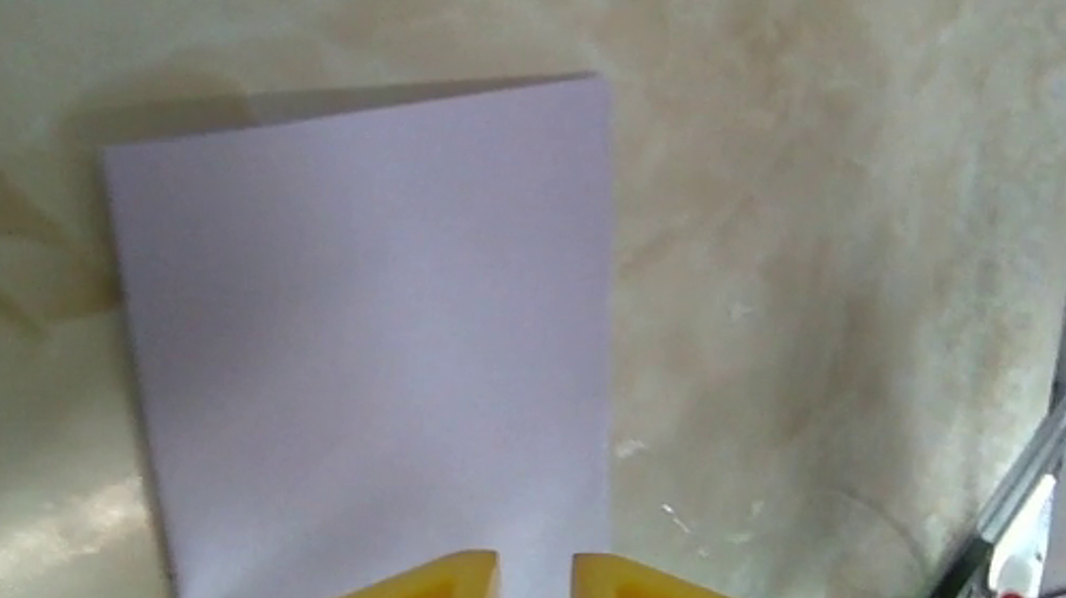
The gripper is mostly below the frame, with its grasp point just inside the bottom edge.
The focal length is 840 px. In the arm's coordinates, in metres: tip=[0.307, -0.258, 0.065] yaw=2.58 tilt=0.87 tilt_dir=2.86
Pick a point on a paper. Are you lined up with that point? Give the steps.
Paper: at (369, 290)
Where the gripper would land if lowered vertically: (282, 458)
Offset right in the image: about 0.017 m
Offset up in the image: about 0.024 m
Image right, in the arm's axes = (cos(yaw), sin(yaw)) = (cos(2.58), sin(2.58)) = (-0.846, 0.533)
Image up, in the arm's axes = (-sin(yaw), cos(yaw)) = (-0.533, -0.846)
Move = offset right * image right + offset up * image up = 0.017 * (-0.846, 0.533) + 0.024 * (-0.533, -0.846) = (-0.027, -0.011) m
Goal = tip + move = (0.307, -0.258) + (-0.027, -0.011) = (0.280, -0.269) m
Length of the move = sqrt((-0.027)^2 + (-0.011)^2) = 0.029 m
Lined up (within 0.02 m)? 0.029 >= 0.02, so no
